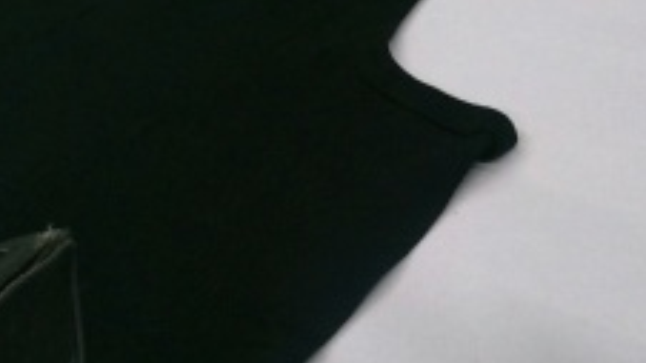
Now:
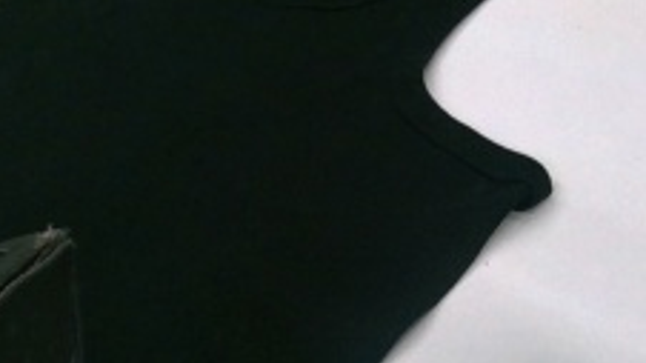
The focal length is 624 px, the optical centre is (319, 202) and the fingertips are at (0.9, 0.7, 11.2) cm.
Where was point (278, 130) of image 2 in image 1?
[249, 106]
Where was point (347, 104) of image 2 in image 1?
[315, 77]
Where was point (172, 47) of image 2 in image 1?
[144, 39]
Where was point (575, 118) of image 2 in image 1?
[538, 71]
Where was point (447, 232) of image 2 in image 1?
[415, 187]
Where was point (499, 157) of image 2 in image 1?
[463, 112]
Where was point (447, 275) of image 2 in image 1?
[417, 226]
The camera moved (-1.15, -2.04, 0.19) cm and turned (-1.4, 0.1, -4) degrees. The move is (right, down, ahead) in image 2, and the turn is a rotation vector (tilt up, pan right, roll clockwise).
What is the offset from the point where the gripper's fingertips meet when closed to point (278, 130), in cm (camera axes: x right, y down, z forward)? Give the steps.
Match in image 1: (249, 106)
Lens distortion: small
Corrected for the turn = (249, 106) rotated by (1.4, -0.1, 4) degrees = (255, 86)
Parallax in y = 86 − 130 = -44 px
Pixels from centre = 86 − 202 = -116 px
Depth = (focal length × move down − pixels from centre × move ahead) ÷ parallax = (624 × (-2.04) − (-116) × 0.19) ÷ (-44) = (-1272.96 − (-22.04)) ÷ (-44) = -1250.92 ÷ (-44) = 28.4 cm
Right of the camera = (x − centre x) × depth ÷ focal length = (278 − 319) × 28.4 ÷ 624 = -1.9 cm
Down from the camera = (y − centre y) × depth ÷ focal length = (130 − 202) × 28.4 ÷ 624 = -3.3 cm
Offset = (right, down, depth) − fingertips = (-1.9, -3.3, 28.4) − (0.9, 0.7, 11.2) = (-2.8, -4.0, 17.2) cm
Between the fingers? no
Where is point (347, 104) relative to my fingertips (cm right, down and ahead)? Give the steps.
Match in image 1: (315, 77)
Lens distortion: small
Corrected for the turn = (315, 77) rotated by (1.4, -0.1, 4) degrees = (323, 61)
Parallax in y = 61 − 104 = -43 px
Pixels from centre = 61 − 202 = -141 px
Depth = (focal length × move down − pixels from centre × move ahead) ÷ parallax = (624 × (-2.04) − (-141) × 0.19) ÷ (-43) = (-1272.96 − (-26.79)) ÷ (-43) = -1246.17 ÷ (-43) = 29.0 cm
Right of the camera = (x − centre x) × depth ÷ focal length = (347 − 319) × 29.0 ÷ 624 = 1.3 cm
Down from the camera = (y − centre y) × depth ÷ focal length = (104 − 202) × 29.0 ÷ 624 = -4.6 cm
Offset = (right, down, depth) − fingertips = (1.3, -4.6, 29.0) − (0.9, 0.7, 11.2) = (0.4, -5.3, 17.8) cm
Between the fingers? no
